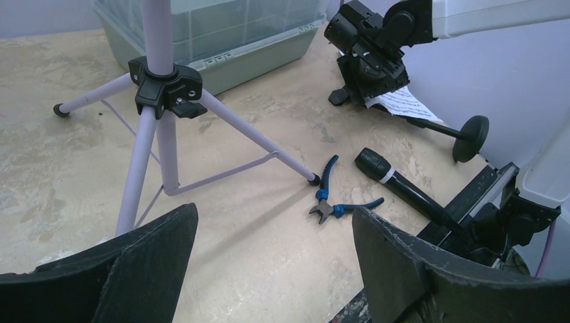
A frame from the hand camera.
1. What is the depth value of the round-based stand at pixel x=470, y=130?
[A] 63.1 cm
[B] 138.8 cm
A
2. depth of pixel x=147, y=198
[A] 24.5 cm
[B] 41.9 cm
B
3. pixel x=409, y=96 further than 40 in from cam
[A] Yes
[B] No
B
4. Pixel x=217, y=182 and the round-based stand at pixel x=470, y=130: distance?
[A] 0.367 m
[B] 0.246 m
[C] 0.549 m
C
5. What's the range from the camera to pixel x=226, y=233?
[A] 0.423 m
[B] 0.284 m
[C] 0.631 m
A
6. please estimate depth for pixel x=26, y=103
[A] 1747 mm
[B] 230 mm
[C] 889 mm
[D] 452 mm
D
